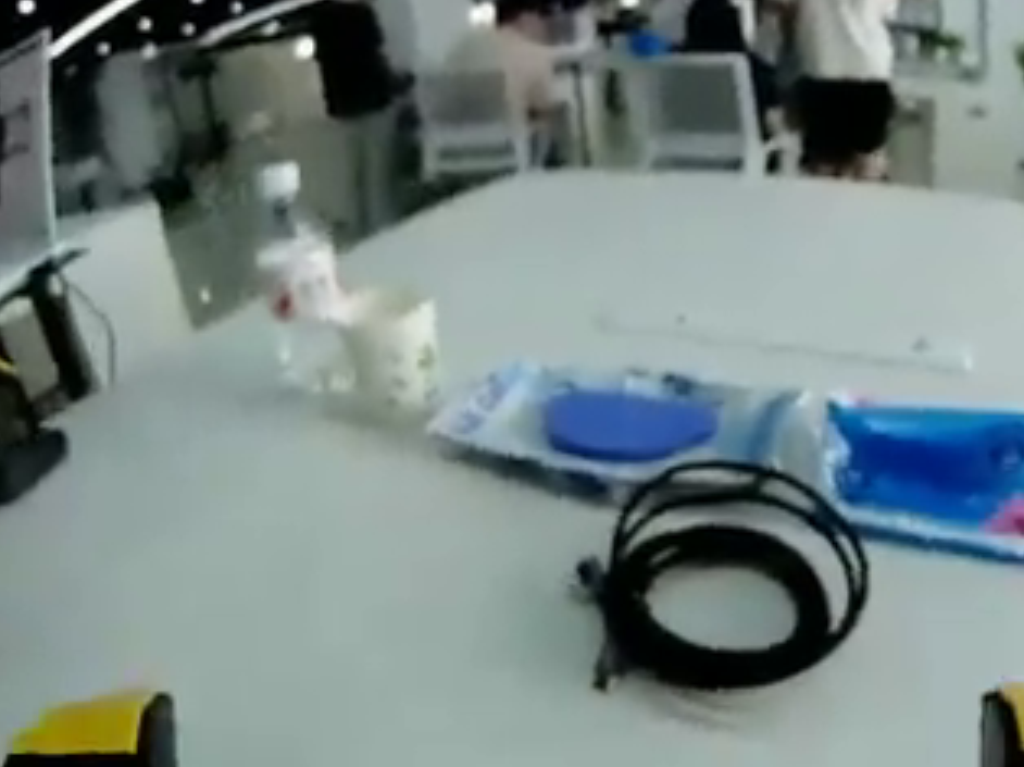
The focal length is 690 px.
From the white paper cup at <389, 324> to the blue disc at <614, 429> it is 15.4 cm.
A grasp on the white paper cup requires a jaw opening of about 5.8 cm.
